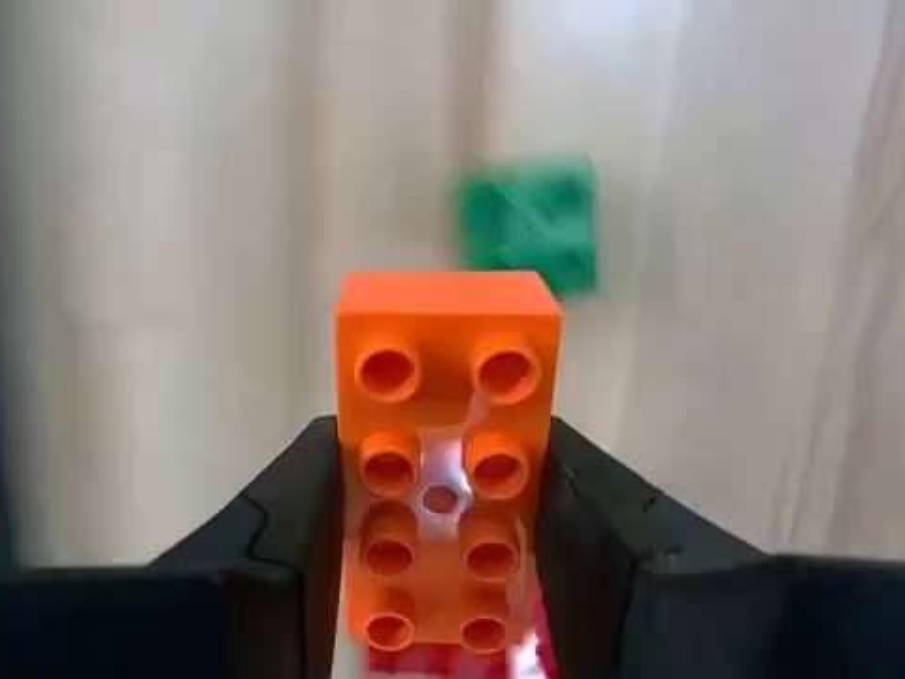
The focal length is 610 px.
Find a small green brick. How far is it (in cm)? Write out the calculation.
Position in the image: (530, 225)
Edges: (455, 226), (596, 226)
Apparent size = 596 − 455 = 141 px
Real size ≈ 3.6 cm
Distance from the camera = focal length × real size / apparent size = 610 × 3.6 / 141 = 15.6 cm
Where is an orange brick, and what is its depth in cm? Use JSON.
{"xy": [445, 463], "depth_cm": 9.2}
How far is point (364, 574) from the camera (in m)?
0.10
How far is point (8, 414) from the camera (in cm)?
19.0
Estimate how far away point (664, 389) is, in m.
0.17
